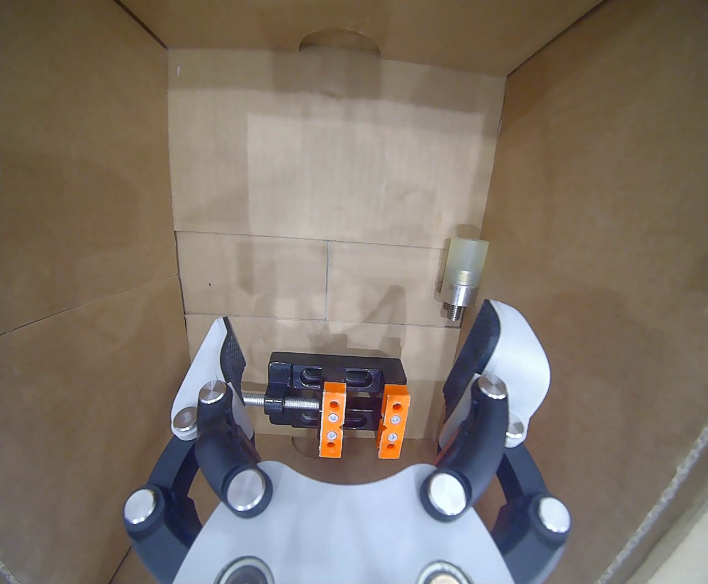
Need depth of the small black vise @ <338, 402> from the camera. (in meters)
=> Around 0.179 m.
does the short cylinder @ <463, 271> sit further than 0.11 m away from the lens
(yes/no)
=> yes
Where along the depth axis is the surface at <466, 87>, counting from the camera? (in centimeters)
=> Estimated at 16.9 cm.
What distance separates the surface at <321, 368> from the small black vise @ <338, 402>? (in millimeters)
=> Around 34 mm.
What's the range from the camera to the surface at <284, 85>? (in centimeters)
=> Its depth is about 16.3 cm.
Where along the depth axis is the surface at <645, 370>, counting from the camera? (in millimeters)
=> Looks like 87 mm.
